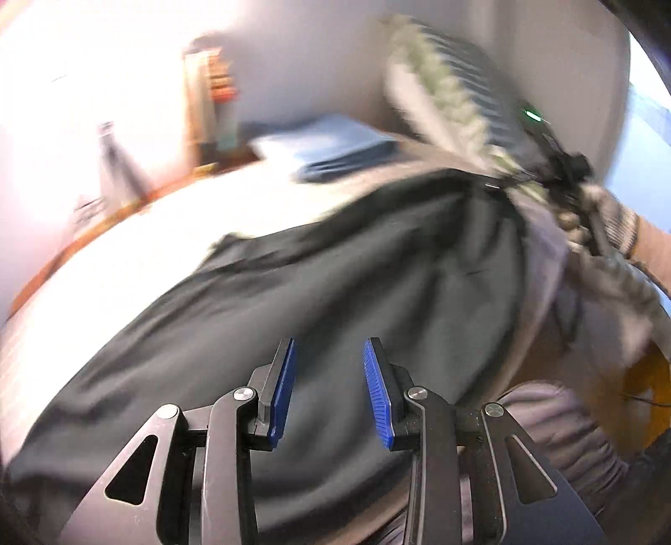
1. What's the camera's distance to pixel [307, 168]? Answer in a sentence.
The distance from the camera to pixel [307, 168] is 41.8 centimetres.
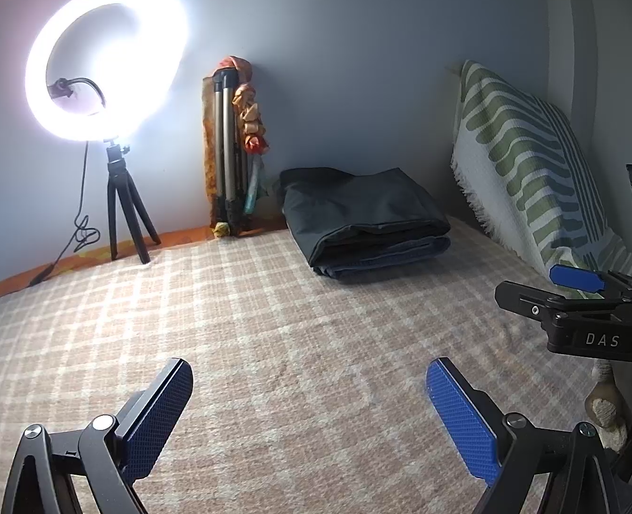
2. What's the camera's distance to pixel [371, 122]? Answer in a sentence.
The distance from the camera to pixel [371, 122] is 52.7 centimetres.
